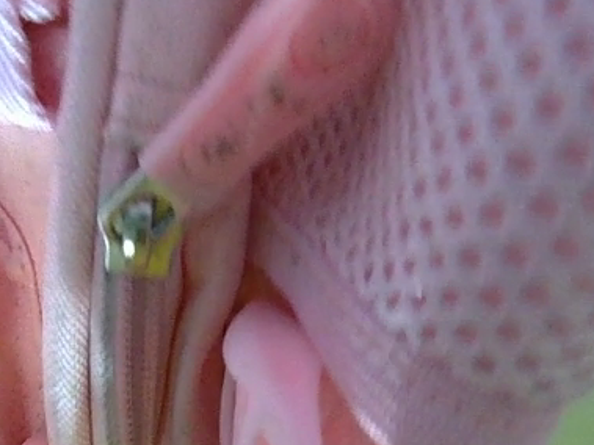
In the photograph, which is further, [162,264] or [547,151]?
[162,264]

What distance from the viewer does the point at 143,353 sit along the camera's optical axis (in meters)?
0.086

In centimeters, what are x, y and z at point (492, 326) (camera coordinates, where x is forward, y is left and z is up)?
(6.2, -2.0, -1.1)

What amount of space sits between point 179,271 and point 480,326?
41 mm

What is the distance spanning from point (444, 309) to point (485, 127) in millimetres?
19

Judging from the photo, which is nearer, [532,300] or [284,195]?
[532,300]

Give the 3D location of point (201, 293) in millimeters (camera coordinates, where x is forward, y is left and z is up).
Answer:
(84, 13, -10)

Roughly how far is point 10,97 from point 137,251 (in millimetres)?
36

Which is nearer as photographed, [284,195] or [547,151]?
[547,151]

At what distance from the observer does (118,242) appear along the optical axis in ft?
0.251

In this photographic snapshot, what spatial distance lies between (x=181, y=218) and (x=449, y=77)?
36 mm

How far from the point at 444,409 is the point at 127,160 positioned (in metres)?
0.047

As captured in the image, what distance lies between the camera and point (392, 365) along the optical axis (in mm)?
67

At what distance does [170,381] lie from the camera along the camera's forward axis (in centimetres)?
9.0

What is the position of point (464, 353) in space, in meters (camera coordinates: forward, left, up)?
(0.064, -0.018, -0.014)

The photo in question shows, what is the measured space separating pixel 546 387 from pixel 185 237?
0.047 meters

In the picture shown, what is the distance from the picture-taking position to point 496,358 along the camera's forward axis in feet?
0.210

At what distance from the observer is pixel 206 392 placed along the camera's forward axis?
0.089 m

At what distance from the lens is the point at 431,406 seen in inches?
2.61

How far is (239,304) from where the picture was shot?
0.086 metres

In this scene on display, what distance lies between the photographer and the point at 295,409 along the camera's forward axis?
0.070m
